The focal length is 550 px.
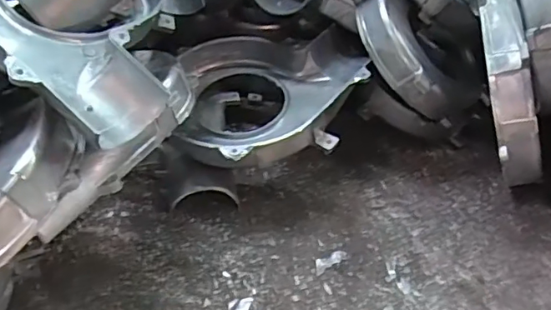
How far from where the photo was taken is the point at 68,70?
343mm

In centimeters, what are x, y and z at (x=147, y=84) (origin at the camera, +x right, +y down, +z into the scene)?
(-7.8, -4.3, 33.3)

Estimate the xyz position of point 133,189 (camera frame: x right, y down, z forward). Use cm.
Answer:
(-12.0, 2.9, 46.6)

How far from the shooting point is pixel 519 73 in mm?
420

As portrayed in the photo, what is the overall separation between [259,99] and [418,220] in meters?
0.20

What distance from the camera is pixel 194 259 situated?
1.384 ft

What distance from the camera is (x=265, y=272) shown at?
421mm

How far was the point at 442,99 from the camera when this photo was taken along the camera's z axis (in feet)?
1.56

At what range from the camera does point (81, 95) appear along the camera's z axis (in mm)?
335

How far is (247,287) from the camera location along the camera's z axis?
41.0 cm

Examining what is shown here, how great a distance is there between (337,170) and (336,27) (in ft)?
0.45

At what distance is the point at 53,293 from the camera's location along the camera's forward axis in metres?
0.39

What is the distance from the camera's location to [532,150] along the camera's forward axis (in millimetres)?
436

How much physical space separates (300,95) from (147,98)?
0.631ft

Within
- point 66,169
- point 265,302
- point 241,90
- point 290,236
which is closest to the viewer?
point 66,169

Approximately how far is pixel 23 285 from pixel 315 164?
0.26m

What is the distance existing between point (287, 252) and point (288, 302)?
4.5 centimetres

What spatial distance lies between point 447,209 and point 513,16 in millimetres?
171

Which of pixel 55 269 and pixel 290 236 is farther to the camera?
pixel 290 236

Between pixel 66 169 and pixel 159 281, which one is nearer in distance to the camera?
pixel 66 169

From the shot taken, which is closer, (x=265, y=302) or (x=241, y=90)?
(x=265, y=302)

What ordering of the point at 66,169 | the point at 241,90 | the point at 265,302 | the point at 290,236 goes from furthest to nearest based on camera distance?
the point at 241,90 → the point at 290,236 → the point at 265,302 → the point at 66,169

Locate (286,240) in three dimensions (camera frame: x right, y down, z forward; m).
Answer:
(0.009, 0.069, 0.444)
